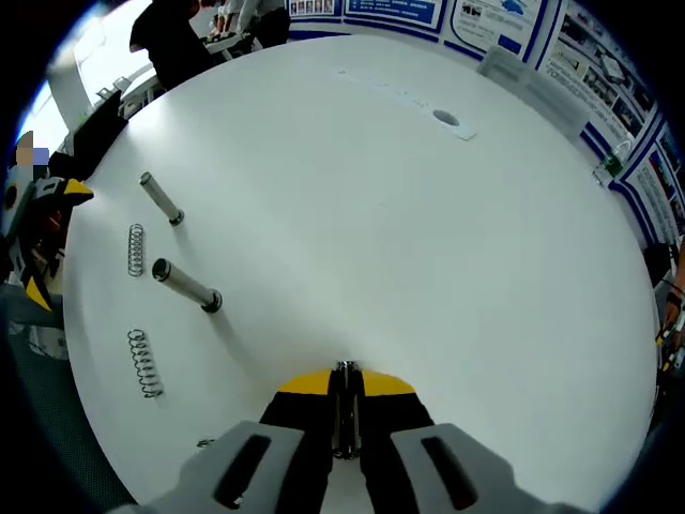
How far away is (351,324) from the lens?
133 mm

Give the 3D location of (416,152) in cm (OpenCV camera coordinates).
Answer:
(7.2, -11.5, 20.3)

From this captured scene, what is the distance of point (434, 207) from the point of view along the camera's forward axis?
0.174m

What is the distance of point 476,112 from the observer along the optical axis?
277 millimetres

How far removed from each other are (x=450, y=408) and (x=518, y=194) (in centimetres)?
23.4

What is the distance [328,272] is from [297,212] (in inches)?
2.14

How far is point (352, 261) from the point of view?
150mm

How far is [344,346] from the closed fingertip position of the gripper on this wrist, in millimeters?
15

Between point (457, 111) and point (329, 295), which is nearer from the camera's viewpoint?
point (329, 295)

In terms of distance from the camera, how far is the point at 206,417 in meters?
0.100

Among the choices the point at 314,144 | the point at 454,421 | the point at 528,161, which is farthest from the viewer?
the point at 528,161

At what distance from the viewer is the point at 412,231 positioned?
0.163 m

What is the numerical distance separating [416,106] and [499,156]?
135 millimetres

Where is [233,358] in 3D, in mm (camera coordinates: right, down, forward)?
(-70, 58, 119)

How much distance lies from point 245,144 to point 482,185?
25.3 cm

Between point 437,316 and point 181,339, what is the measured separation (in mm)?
176

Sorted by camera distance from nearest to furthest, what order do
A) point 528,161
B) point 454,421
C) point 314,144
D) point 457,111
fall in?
point 454,421 → point 314,144 → point 528,161 → point 457,111

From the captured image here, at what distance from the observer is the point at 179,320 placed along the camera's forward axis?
0.125 m

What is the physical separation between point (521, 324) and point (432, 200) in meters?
0.129

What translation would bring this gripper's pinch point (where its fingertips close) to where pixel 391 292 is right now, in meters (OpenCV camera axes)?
(0.024, -0.044, 0.017)

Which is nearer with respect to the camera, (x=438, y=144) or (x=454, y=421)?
(x=454, y=421)

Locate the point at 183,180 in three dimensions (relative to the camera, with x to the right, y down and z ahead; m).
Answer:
(-0.170, -0.088, 0.178)

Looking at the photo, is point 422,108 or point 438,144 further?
point 422,108

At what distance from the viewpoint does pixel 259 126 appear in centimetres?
21.4

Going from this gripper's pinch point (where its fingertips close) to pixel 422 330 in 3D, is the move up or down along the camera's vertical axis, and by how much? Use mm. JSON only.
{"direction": "up", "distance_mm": 20}

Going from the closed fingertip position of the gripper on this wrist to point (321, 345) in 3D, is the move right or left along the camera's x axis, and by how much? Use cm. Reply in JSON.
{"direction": "left", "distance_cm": 1.9}

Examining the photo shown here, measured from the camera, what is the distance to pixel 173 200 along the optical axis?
167 millimetres
